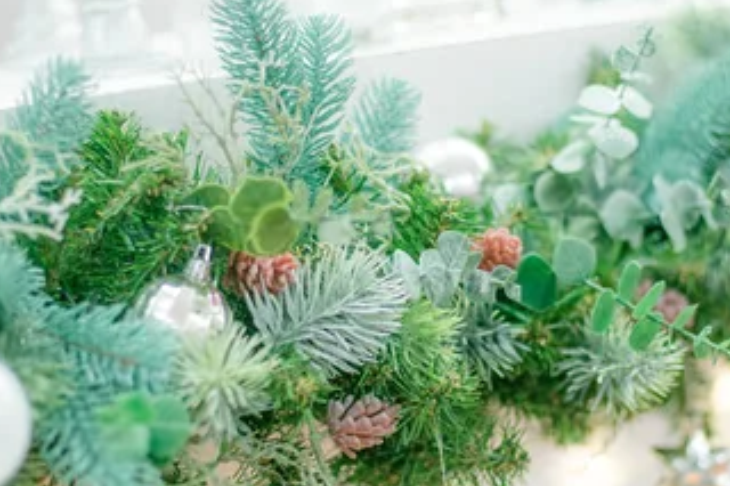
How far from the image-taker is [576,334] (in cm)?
72

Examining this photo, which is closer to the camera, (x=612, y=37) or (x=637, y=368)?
(x=637, y=368)

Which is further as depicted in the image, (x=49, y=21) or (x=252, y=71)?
(x=49, y=21)

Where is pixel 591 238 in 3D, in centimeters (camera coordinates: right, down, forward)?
(14, 0, 81)

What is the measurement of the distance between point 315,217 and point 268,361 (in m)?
0.07

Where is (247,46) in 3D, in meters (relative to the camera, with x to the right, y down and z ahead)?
(-0.06, -0.10, 0.68)

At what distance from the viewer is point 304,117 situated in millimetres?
686

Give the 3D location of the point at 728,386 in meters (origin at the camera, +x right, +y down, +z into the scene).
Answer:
(0.28, 0.11, 0.98)

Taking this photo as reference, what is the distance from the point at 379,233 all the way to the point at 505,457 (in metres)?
0.14

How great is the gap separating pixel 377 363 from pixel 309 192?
95 mm

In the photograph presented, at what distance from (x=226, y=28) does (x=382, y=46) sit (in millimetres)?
209

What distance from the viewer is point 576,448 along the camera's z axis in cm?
92

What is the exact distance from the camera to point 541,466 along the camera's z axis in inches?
35.8

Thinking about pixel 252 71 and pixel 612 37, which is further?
pixel 612 37

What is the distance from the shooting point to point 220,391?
0.57 meters

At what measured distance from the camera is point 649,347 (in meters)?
0.67

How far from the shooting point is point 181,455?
2.01 ft

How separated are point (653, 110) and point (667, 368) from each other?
238 mm

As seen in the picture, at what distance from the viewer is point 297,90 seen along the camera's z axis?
680mm

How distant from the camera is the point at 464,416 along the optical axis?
0.69 metres

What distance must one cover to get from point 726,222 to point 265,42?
0.31 m
